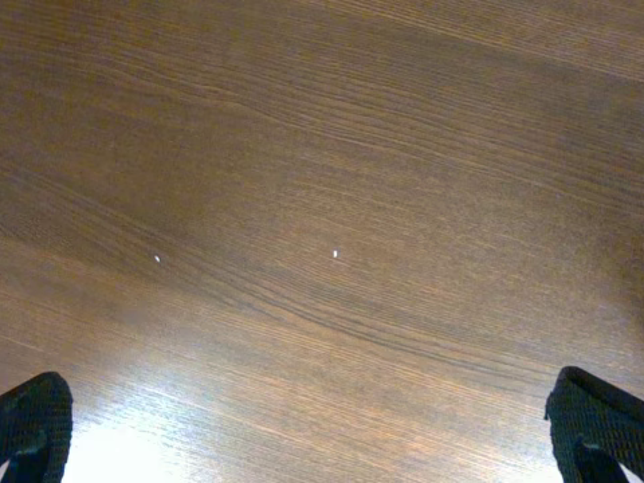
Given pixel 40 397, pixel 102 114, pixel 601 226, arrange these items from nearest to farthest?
pixel 40 397 < pixel 601 226 < pixel 102 114

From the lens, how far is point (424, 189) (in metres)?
0.37

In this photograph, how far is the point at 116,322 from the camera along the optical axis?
0.41m

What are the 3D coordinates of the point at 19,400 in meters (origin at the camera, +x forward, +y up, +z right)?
(0.080, -0.029, -0.055)

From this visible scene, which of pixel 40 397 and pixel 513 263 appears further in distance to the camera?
pixel 513 263

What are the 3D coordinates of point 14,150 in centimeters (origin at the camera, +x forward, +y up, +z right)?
(42.2, 8.7, -29.6)

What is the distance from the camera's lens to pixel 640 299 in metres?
0.34

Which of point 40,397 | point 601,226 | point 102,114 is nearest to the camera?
point 40,397

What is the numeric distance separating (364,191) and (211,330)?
187mm

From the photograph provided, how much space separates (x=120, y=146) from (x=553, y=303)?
0.41 m

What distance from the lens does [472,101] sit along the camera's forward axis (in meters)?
0.36

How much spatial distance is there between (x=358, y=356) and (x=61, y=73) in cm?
38.1

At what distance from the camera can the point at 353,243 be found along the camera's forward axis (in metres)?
0.38

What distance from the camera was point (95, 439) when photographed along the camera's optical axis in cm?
42.1

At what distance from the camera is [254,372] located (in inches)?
15.55

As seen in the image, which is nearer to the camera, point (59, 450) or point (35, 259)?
point (59, 450)

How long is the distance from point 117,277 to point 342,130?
0.25 metres

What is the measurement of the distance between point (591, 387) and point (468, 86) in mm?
329

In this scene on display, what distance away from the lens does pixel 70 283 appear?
0.42 metres

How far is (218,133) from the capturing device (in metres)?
0.39

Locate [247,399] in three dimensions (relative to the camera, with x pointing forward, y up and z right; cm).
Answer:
(39.7, -14.3, -6.7)

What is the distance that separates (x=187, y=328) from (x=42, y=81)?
0.891ft
